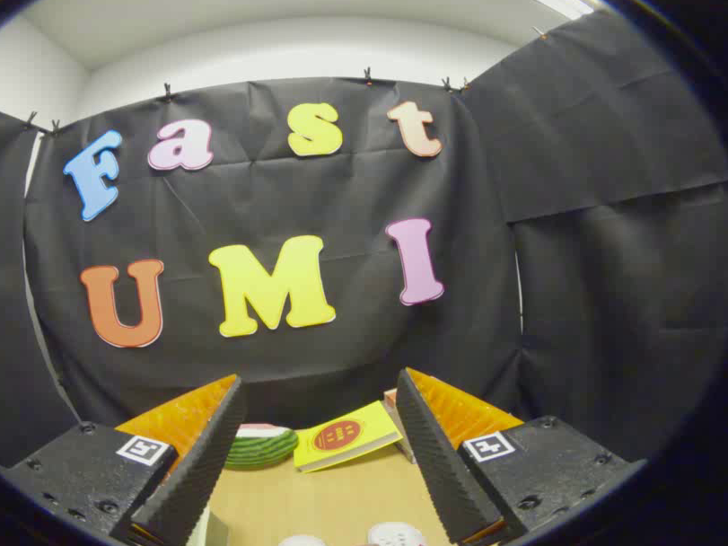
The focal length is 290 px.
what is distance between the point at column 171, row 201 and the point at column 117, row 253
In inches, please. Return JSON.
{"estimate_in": 11.2}

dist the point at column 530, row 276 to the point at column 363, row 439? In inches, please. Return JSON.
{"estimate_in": 34.0}

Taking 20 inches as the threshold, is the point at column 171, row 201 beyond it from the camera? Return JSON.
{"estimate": true}

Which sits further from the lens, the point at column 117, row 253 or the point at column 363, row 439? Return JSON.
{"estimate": "point at column 117, row 253"}

